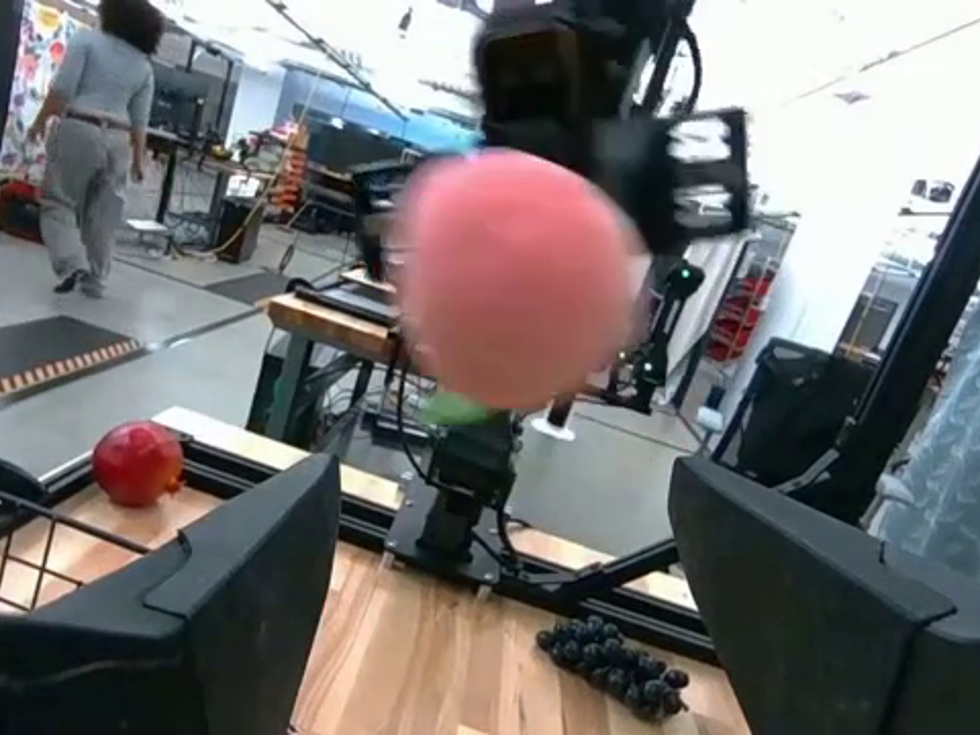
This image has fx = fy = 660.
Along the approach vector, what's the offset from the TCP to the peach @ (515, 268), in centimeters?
Approximately 8 cm.
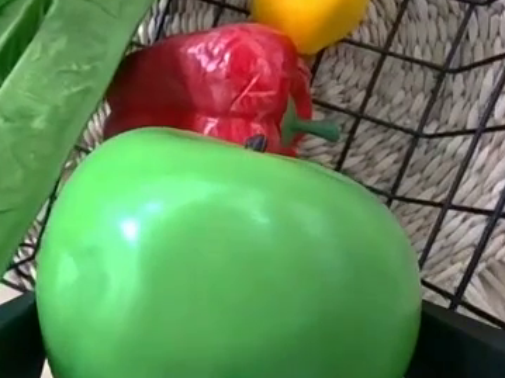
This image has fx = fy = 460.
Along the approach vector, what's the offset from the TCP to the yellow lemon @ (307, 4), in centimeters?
Approximately 9 cm.
